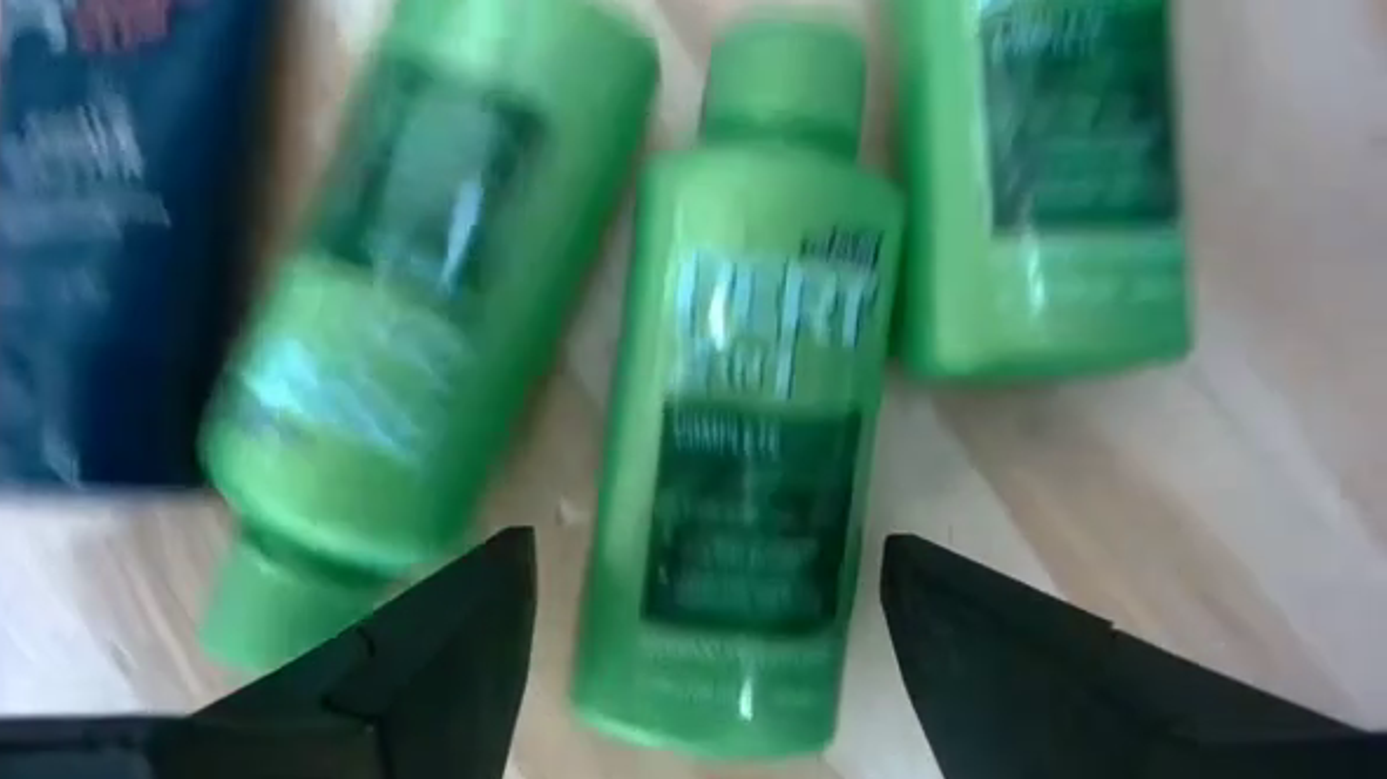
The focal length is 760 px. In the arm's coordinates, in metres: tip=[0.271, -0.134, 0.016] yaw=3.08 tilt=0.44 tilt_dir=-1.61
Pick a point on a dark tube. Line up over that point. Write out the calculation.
Dark tube: pixel (109, 235)
Spot straight below the gripper: (712, 561)
Gap right in the image ≈ -0.080 m
Gap up in the image ≈ 0.044 m
Image right, in the arm's axes = (cos(yaw), sin(yaw)) = (cos(3.08), sin(3.08)) = (-0.998, 0.062)
Image up, in the arm's axes = (-sin(yaw), cos(yaw)) = (-0.062, -0.998)
Move = gap right × image right + gap up × image up = -0.080 × (-0.998, 0.062) + 0.044 × (-0.062, -0.998) = (0.077, -0.049) m
Target = tip + move = (0.271, -0.134) + (0.077, -0.049) = (0.348, -0.183) m
Distance to move = √(0.077² + (-0.049)²) = 0.091 m
Already lined up (within 0.02 m)? 0.091 ≥ 0.02, so no
